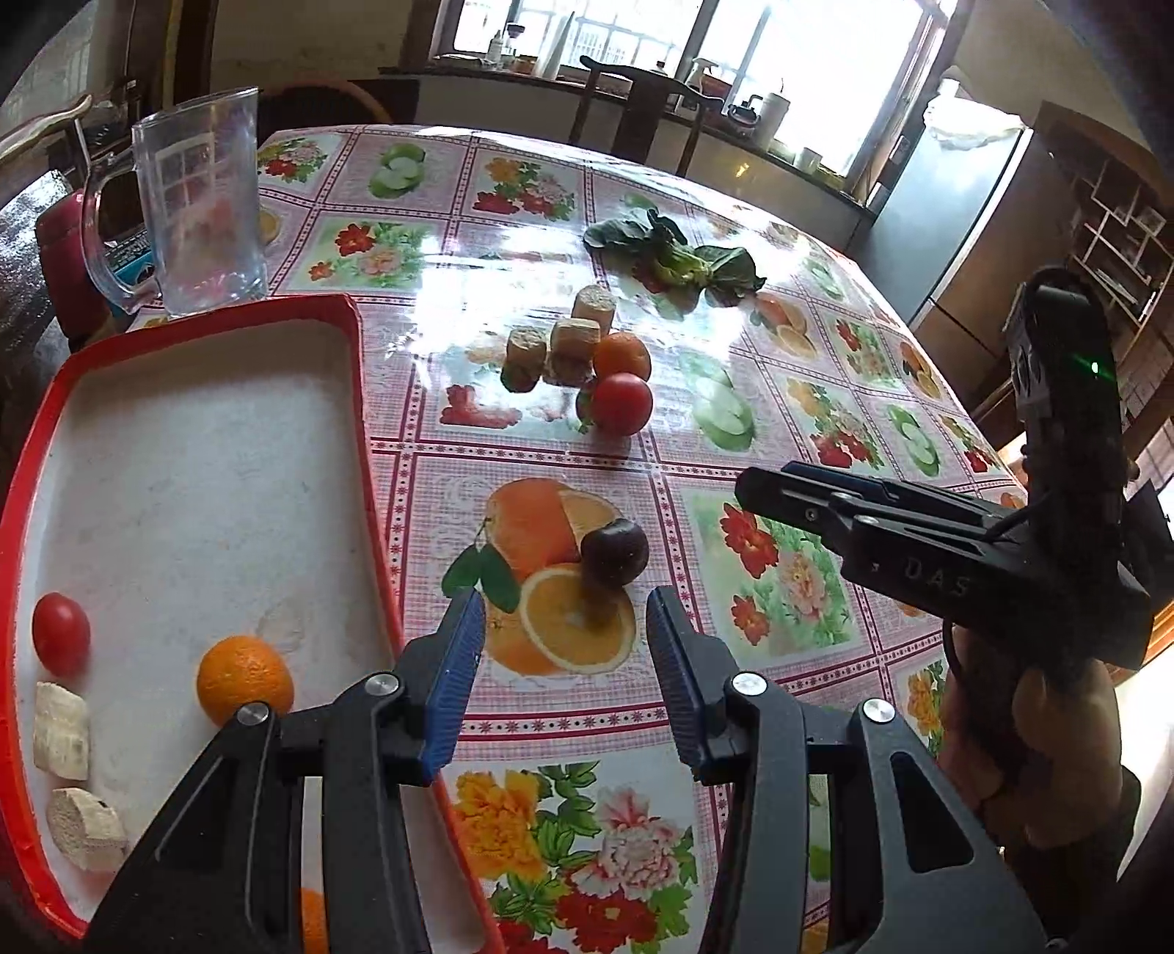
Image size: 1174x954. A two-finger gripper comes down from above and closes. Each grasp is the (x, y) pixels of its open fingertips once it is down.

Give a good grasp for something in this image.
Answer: [[562, 525], [655, 597]]

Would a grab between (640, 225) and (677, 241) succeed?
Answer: Yes

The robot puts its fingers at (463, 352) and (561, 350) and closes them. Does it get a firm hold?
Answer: No

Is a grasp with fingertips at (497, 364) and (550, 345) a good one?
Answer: No

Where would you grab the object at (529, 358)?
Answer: [[501, 323], [548, 389]]

